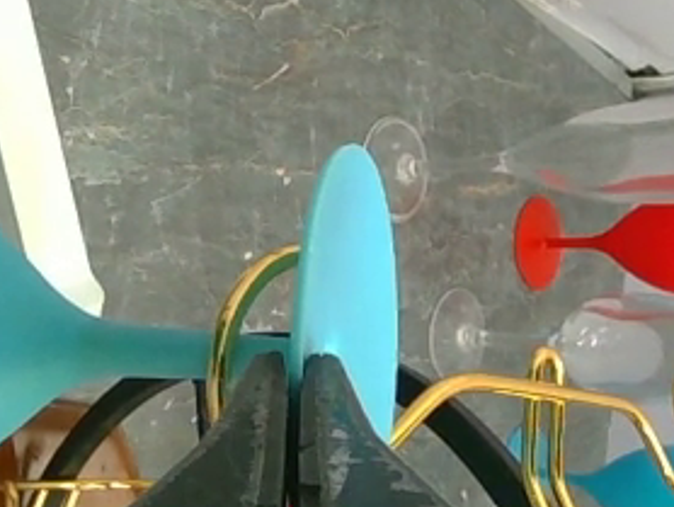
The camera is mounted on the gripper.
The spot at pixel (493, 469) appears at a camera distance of 10.2 inches.
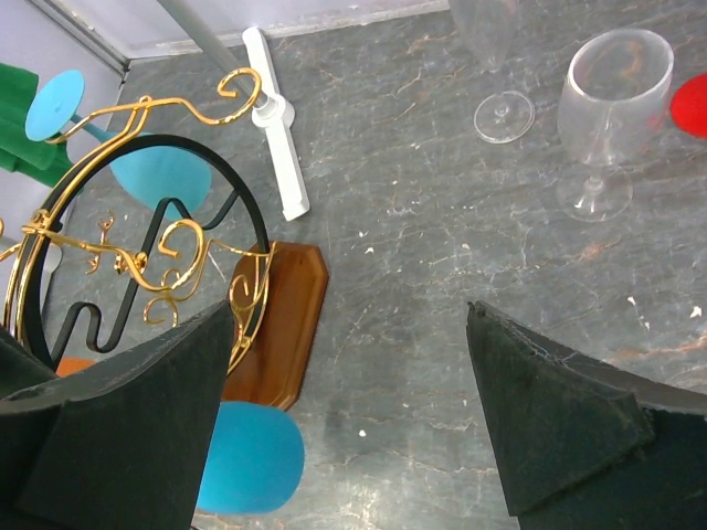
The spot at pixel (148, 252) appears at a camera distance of 14.3 inches.
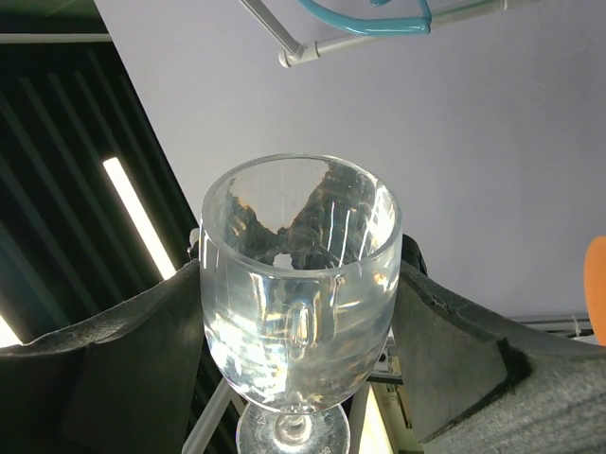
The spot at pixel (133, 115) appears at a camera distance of 85.0 inches.
